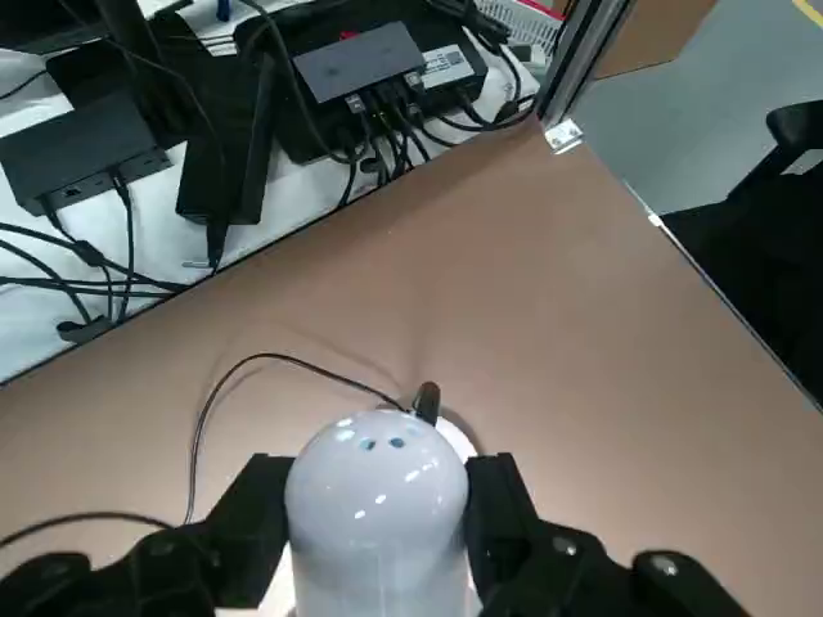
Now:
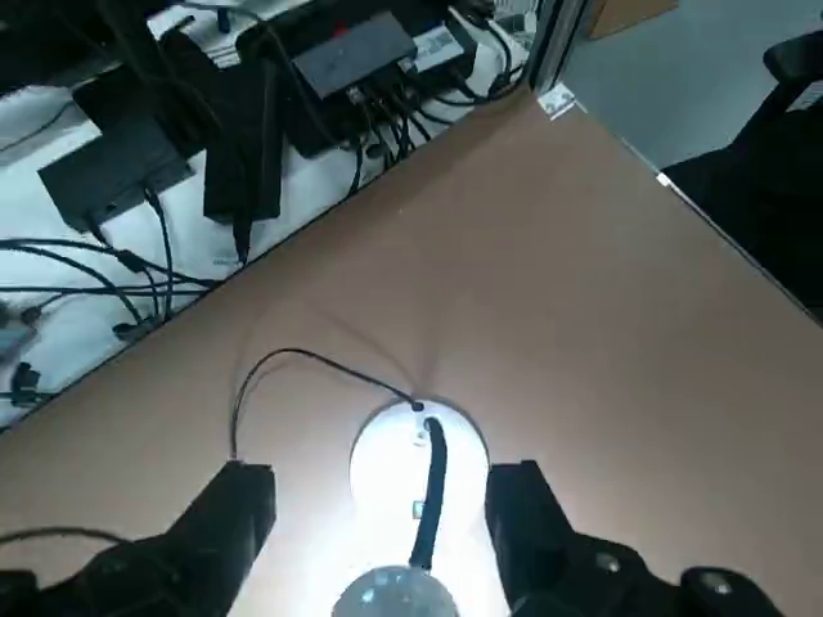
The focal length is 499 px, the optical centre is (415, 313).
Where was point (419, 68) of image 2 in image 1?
[426, 85]
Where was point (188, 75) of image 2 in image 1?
[178, 60]
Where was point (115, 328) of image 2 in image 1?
[59, 326]
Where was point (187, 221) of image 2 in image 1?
[156, 217]
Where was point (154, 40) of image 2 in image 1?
[144, 18]
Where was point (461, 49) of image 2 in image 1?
[470, 70]
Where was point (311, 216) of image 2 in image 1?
[294, 226]
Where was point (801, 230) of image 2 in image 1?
[790, 294]
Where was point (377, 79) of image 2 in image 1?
[380, 90]
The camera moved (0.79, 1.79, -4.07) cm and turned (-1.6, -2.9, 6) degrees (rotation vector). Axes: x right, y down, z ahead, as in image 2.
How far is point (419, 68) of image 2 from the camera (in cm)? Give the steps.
In image 1: (426, 85)
Lens distortion: small
With the camera's turn undone = (426, 85) rotated by (1.6, 2.9, -6) degrees = (427, 66)
Shift in x = 427 − 419 = 8 px, too small to triangulate
Depth ≈ 61.2 cm
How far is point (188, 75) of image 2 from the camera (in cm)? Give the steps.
In image 1: (178, 60)
Lens distortion: small
With the camera's turn undone = (178, 60) rotated by (1.6, 2.9, -6) degrees = (180, 73)
Shift in x = 180 − 188 = -8 px, too small to triangulate
Depth ≈ 65.8 cm
